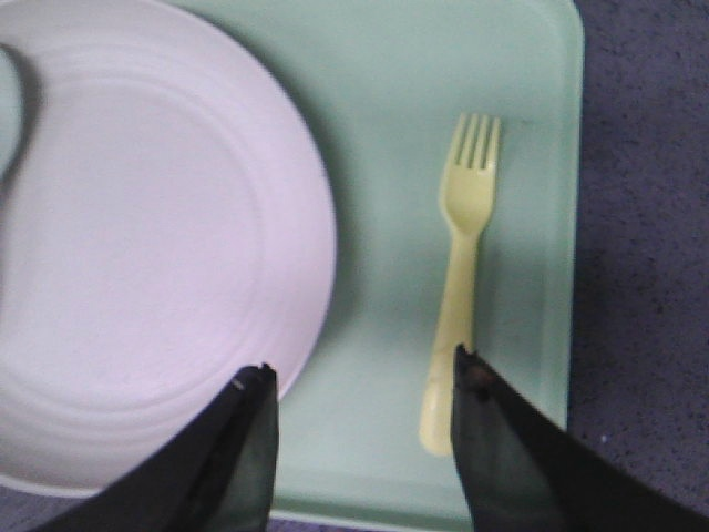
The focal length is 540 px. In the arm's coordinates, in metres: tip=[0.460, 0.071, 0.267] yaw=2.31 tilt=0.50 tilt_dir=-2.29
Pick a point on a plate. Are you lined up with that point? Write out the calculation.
Plate: at (168, 235)
Spot straight below the gripper: (381, 362)
Error right in the picture ≈ -0.101 m
Error up in the picture ≈ 0.062 m
Picture right, in the arm's axes = (cos(yaw), sin(yaw)) = (cos(2.31), sin(2.31)) = (-0.674, 0.739)
Picture up, in the arm's axes = (-sin(yaw), cos(yaw)) = (-0.739, -0.674)
Move = error right × picture right + error up × picture up = -0.101 × (-0.674, 0.739) + 0.062 × (-0.739, -0.674) = (0.022, -0.116) m
Goal = tip + move = (0.460, 0.071) + (0.022, -0.116) = (0.482, -0.045) m
Length of the move = √(0.022² + (-0.116)²) = 0.118 m
Lined up (within 0.02 m)? 0.118 ≥ 0.02, so no
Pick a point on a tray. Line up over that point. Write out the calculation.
Tray: at (380, 74)
Spot straight below the gripper: (381, 362)
Error right in the picture ≈ 0.004 m
Error up in the picture ≈ 0.137 m
Picture right, in the arm's axes = (cos(yaw), sin(yaw)) = (cos(2.31), sin(2.31)) = (-0.674, 0.739)
Picture up, in the arm's axes = (-sin(yaw), cos(yaw)) = (-0.739, -0.674)
Move = error right × picture right + error up × picture up = 0.004 × (-0.674, 0.739) + 0.137 × (-0.739, -0.674) = (-0.104, -0.089) m
Goal = tip + move = (0.460, 0.071) + (-0.104, -0.089) = (0.356, -0.018) m
Length of the move = √((-0.104)² + (-0.089)²) = 0.137 m
Lined up already (within 0.02 m)? 0.137 ≥ 0.02, so no
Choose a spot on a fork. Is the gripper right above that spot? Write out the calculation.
Fork: at (471, 163)
Spot straight below the gripper: (381, 362)
Error right in the picture ≈ 0.045 m
Error up in the picture ≈ 0.093 m
Picture right, in the arm's axes = (cos(yaw), sin(yaw)) = (cos(2.31), sin(2.31)) = (-0.674, 0.739)
Picture up, in the arm's axes = (-sin(yaw), cos(yaw)) = (-0.739, -0.674)
Move = error right × picture right + error up × picture up = 0.045 × (-0.674, 0.739) + 0.093 × (-0.739, -0.674) = (-0.099, -0.029) m
Goal = tip + move = (0.460, 0.071) + (-0.099, -0.029) = (0.361, 0.042) m
Length of the move = √((-0.099)² + (-0.029)²) = 0.103 m
Lined up (within 0.02 m)? 0.103 ≥ 0.02, so no
